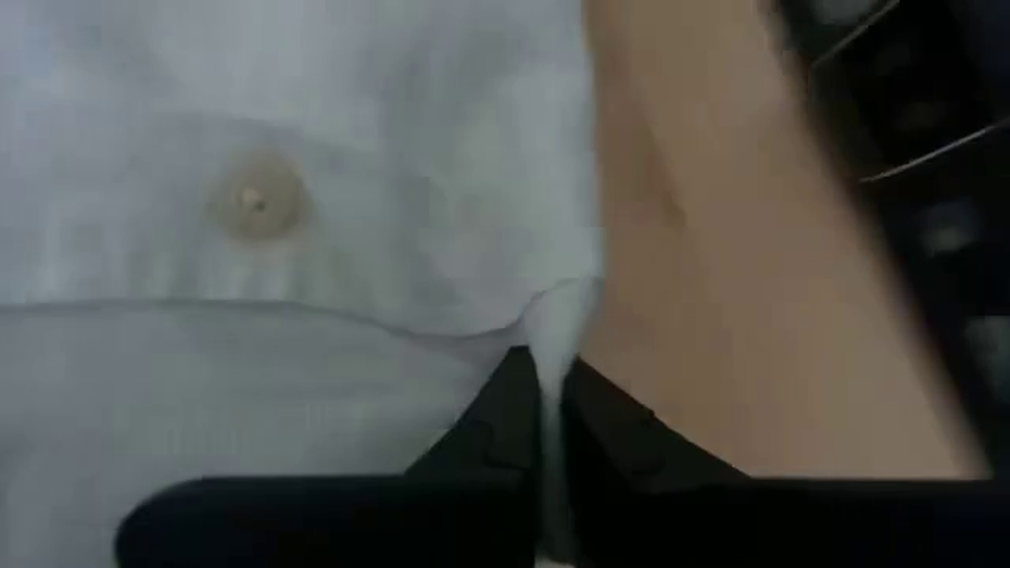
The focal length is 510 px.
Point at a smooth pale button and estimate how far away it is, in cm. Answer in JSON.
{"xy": [264, 218], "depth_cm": 13.4}
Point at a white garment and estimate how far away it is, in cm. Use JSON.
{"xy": [209, 357], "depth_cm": 12.6}
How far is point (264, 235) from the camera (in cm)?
13.3
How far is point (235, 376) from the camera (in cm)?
12.6
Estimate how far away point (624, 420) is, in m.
0.073
